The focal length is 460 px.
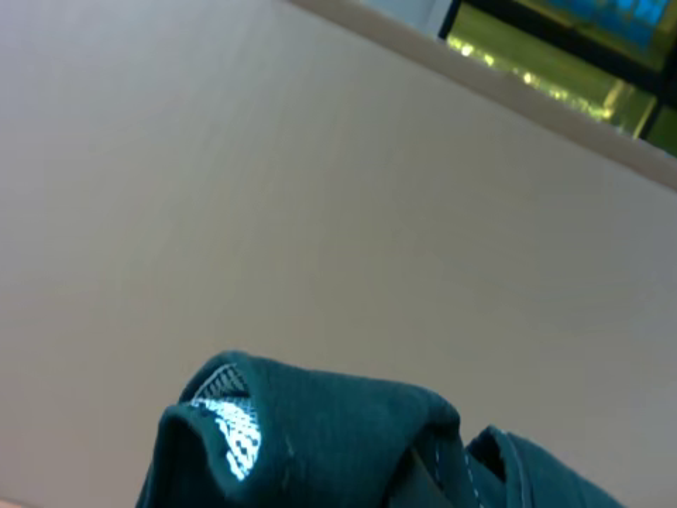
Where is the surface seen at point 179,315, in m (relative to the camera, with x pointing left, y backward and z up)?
(0.198, -0.582, -0.077)

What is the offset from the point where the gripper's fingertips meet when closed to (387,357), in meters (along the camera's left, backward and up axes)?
(-0.060, -0.494, -0.100)

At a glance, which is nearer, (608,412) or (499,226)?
(499,226)

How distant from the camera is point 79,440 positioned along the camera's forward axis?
63.4 centimetres

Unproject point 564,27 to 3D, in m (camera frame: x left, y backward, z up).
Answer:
(-1.111, -2.177, 1.111)

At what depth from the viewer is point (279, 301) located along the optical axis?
574 mm

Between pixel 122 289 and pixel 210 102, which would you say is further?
pixel 122 289

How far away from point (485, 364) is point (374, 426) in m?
0.559

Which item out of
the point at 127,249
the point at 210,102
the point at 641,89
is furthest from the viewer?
the point at 641,89

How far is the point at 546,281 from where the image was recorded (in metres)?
0.560

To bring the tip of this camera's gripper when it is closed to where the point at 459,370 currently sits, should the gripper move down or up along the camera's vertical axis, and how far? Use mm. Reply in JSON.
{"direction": "down", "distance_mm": 119}

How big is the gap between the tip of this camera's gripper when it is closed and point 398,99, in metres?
0.470

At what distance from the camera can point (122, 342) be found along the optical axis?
0.593m

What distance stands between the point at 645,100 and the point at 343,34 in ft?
7.938

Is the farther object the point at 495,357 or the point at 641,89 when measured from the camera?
the point at 641,89

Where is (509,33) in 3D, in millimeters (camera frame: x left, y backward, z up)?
(-837, -2183, 1078)

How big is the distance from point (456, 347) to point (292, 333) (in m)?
0.211

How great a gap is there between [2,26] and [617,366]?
0.838 m

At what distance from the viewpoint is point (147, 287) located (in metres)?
0.573

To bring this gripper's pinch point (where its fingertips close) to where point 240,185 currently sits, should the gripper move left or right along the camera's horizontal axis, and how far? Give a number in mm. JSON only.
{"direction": "left", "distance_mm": 117}

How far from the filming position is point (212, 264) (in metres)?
0.564

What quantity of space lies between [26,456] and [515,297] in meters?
0.692

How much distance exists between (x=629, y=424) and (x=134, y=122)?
2.450 feet

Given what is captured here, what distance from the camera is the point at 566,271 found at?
556 millimetres

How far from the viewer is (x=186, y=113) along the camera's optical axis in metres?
0.522

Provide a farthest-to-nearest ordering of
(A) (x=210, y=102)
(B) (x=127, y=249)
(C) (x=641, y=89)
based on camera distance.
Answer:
(C) (x=641, y=89) > (B) (x=127, y=249) > (A) (x=210, y=102)

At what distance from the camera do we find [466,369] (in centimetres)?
59.1
